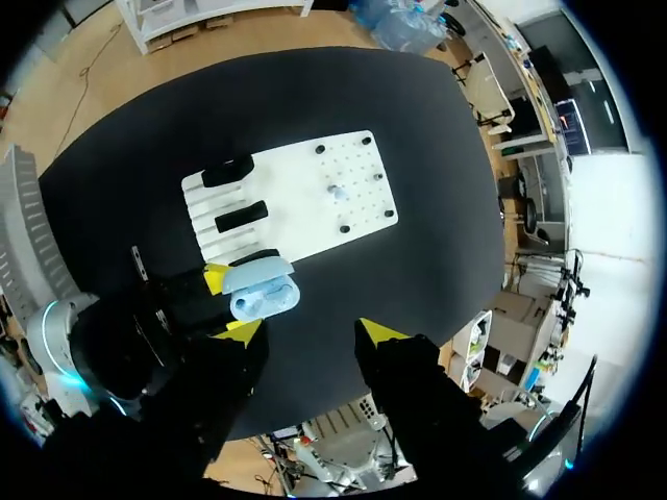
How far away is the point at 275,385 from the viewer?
315 millimetres

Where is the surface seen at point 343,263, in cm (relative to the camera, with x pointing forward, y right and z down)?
(33.0, 3.5, 3.0)

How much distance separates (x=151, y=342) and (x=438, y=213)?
0.467 m

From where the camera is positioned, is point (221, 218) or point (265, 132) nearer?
point (221, 218)

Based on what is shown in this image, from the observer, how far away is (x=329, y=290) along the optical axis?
0.327 meters

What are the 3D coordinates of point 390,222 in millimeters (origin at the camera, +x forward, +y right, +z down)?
(340, 112, -33)

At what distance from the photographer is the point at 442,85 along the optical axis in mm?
376

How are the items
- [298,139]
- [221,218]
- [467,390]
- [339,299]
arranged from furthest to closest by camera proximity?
[467,390] > [339,299] > [298,139] > [221,218]

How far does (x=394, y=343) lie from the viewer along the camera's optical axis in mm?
87

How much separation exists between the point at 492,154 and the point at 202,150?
101.66 inches

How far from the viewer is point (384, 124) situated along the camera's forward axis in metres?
0.333

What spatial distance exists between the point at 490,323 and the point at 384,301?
1.676 metres

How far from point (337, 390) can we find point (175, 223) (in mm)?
395

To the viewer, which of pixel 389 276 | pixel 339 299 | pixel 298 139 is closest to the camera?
pixel 298 139

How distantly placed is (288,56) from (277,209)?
0.275 meters

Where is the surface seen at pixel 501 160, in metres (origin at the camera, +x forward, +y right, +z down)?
(1.707, 2.033, -0.920)

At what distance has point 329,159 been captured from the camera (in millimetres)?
304

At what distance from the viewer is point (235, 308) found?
5.41 inches

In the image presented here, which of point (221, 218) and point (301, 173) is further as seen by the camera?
point (301, 173)

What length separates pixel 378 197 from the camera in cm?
33.1

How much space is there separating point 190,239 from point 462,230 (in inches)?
19.88

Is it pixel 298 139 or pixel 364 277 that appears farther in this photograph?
pixel 364 277

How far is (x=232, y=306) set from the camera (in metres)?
0.137
